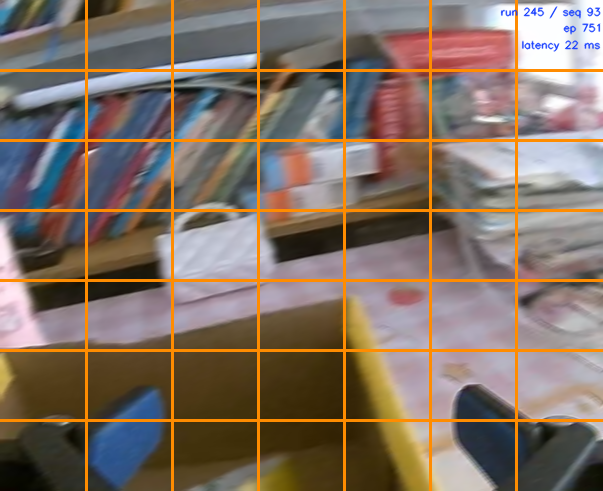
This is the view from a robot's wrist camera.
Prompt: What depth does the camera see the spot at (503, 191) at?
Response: ~49.8 cm

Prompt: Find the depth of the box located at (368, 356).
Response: ~27.0 cm

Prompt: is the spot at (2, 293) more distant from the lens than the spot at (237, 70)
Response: nope

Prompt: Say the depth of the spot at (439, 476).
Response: ~31.7 cm

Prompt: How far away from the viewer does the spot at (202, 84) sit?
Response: ~64.5 cm

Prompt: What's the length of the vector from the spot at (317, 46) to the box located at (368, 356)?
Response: ~56.3 cm

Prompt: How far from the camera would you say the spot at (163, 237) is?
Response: ~60.0 cm

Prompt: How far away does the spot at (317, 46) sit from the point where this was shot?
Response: ~71.9 cm

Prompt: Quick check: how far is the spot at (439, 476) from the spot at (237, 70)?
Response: ~53.7 cm

